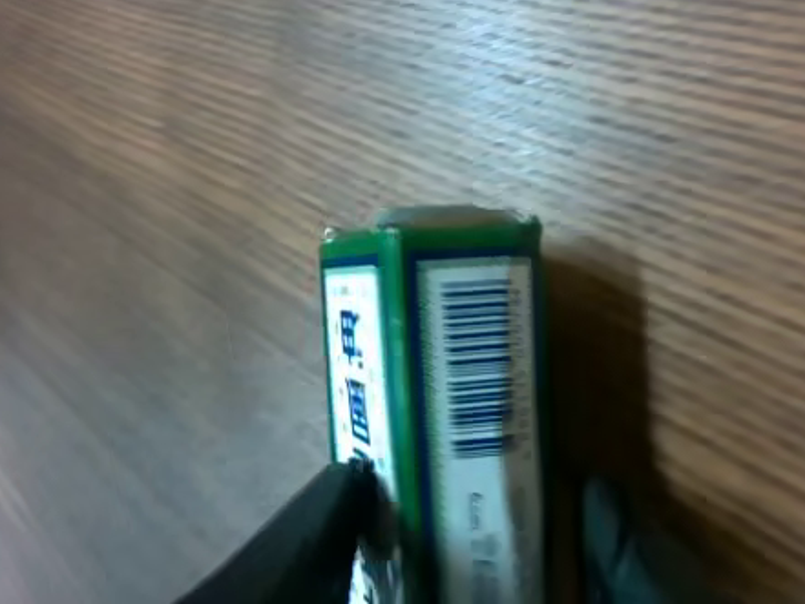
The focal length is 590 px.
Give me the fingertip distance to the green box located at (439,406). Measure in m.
About 0.027 m.
